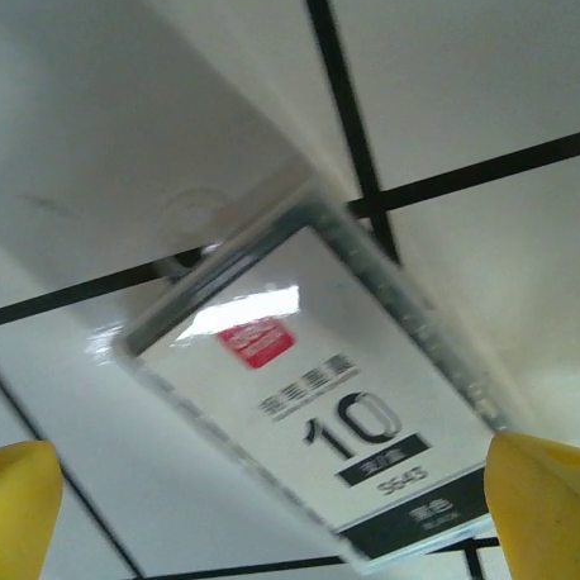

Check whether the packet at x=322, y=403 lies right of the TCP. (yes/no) yes
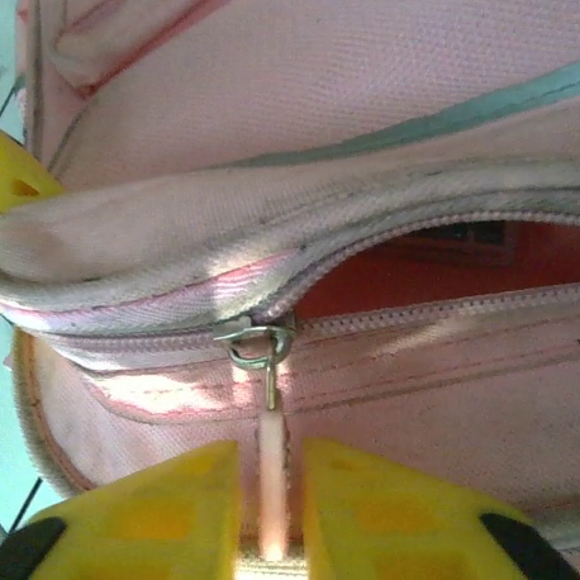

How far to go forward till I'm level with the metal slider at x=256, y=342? about 1.5 cm
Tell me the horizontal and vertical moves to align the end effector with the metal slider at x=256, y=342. 0.2 cm to the left and 1.8 cm up
